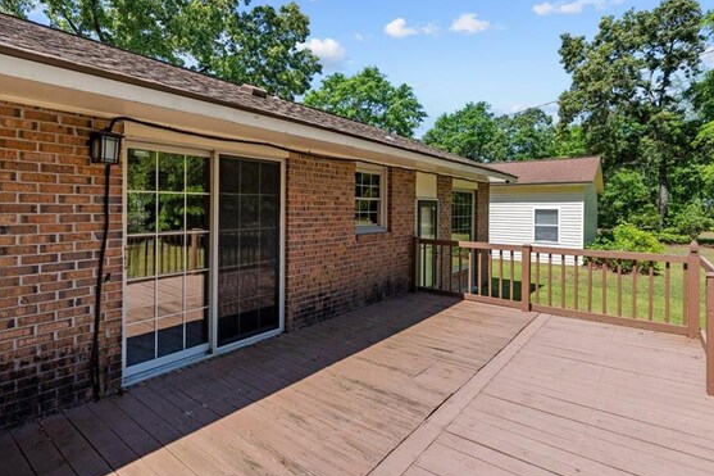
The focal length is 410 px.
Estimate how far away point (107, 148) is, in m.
3.40
